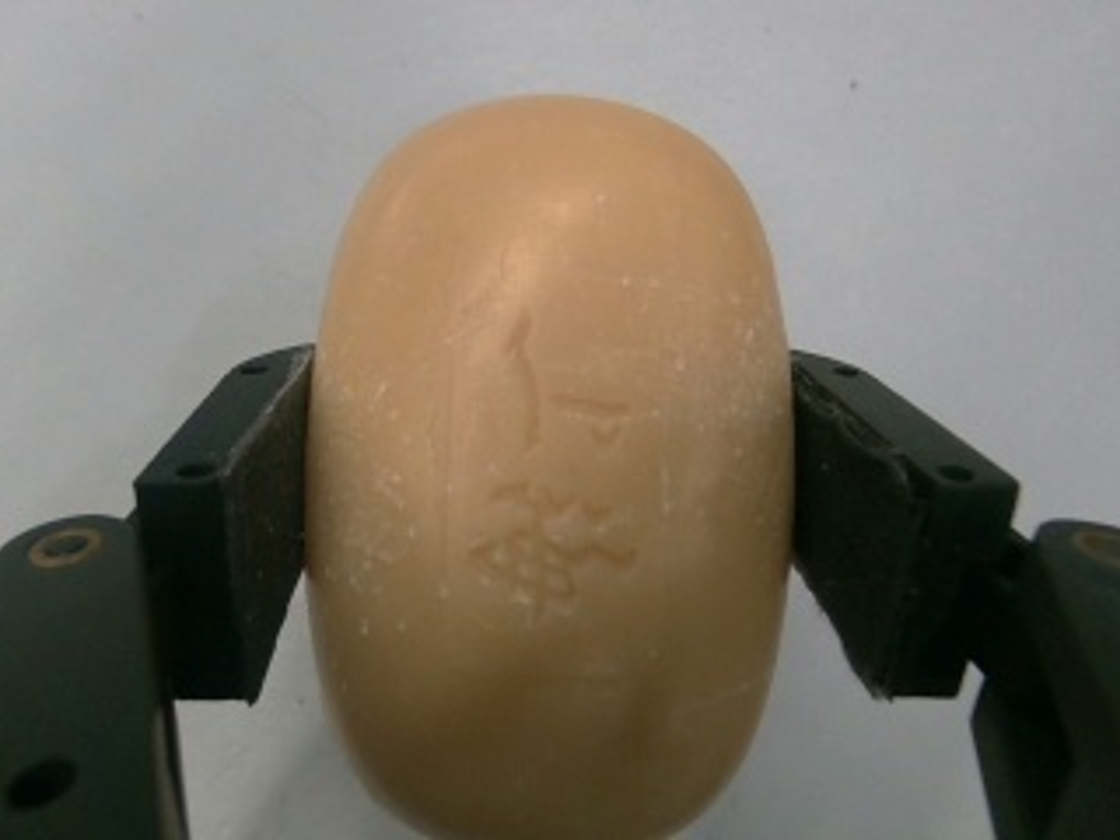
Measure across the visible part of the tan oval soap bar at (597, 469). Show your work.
Physical span ≈ 5.9 cm
Edges: (309, 469), (789, 469)
Span in pixels = 789 - 309 = 480 px
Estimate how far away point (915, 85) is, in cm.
15.3
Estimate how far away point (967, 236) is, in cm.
14.9
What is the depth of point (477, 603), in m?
0.081
